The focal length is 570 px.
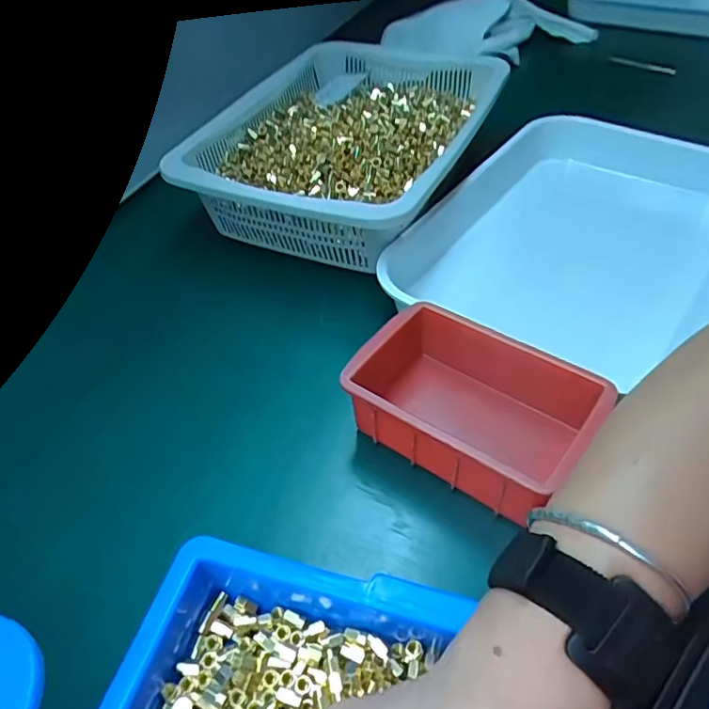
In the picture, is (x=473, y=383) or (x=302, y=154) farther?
(x=302, y=154)

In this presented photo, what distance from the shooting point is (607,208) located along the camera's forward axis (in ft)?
1.974

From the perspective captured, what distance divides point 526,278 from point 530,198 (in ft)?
0.297

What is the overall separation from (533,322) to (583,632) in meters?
0.539

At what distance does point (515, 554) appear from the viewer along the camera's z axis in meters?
0.223

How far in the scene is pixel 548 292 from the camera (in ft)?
2.188

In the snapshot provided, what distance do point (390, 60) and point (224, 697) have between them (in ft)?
2.172

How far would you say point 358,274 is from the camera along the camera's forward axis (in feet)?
1.648

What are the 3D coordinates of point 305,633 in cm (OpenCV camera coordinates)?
(-2.5, 14.2, 28.9)

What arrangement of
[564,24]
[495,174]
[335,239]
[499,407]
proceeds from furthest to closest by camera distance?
1. [564,24]
2. [495,174]
3. [335,239]
4. [499,407]

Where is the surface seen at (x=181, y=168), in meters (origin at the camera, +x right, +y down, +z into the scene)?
(-0.148, -0.159, 0.487)

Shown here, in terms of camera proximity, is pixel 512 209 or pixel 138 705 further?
pixel 512 209

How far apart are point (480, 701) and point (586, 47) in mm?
915

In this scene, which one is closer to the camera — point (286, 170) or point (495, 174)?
point (286, 170)

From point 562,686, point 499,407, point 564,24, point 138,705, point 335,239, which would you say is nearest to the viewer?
point 562,686

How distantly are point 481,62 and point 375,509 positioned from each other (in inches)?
19.10

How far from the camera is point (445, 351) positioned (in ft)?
1.362

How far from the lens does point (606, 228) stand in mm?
618

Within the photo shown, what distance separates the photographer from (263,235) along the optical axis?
0.515m

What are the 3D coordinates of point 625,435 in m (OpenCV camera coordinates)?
(0.109, 0.033, 0.229)

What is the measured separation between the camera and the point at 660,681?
212 mm

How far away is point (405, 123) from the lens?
51.8 centimetres
